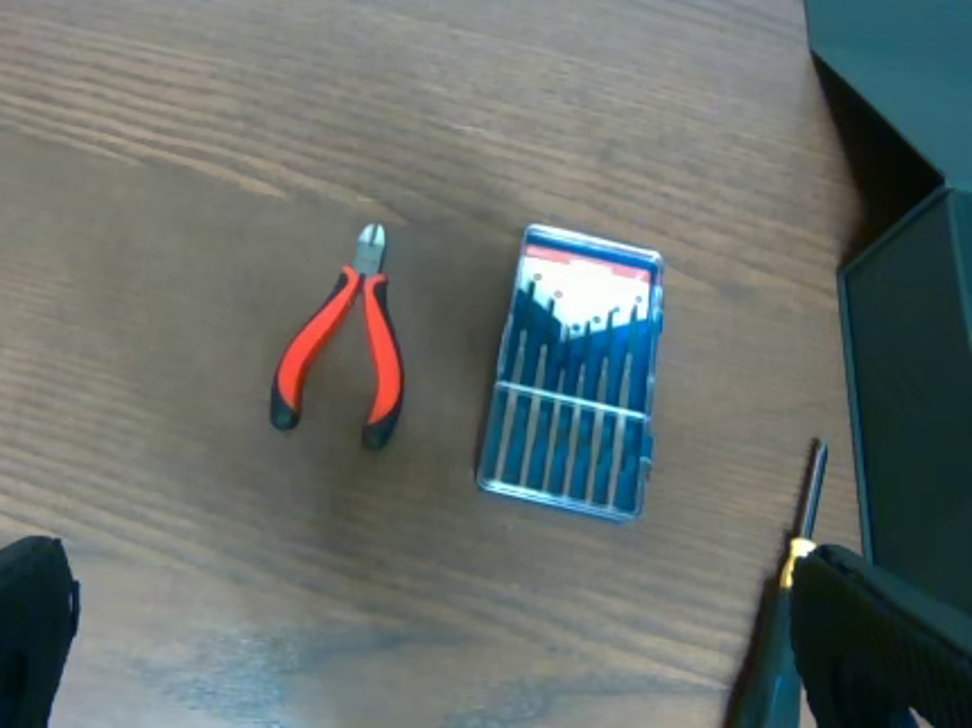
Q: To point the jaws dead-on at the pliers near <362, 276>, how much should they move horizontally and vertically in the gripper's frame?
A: The sideways and vertical offset from the gripper's axis to the pliers near <362, 276> is 3.3 centimetres left and 6.2 centimetres down.
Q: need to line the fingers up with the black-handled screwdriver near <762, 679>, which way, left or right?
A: With respect to the fingers, the black-handled screwdriver near <762, 679> is located on the right.
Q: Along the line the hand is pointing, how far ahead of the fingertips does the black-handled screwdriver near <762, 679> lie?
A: The axial distance from the jaws to the black-handled screwdriver near <762, 679> is 12.7 centimetres.
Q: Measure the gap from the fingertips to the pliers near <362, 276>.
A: The straight-line distance between the gripper tips and the pliers near <362, 276> is 26.0 centimetres.
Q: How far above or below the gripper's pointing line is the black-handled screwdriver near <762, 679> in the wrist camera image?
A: Relative to where the jaws point in the wrist view, the black-handled screwdriver near <762, 679> is 18.3 centimetres down.
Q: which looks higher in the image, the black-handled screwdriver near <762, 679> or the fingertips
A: The fingertips are higher in the image.
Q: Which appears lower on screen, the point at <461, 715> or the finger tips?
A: The point at <461, 715> is lower in the shot.
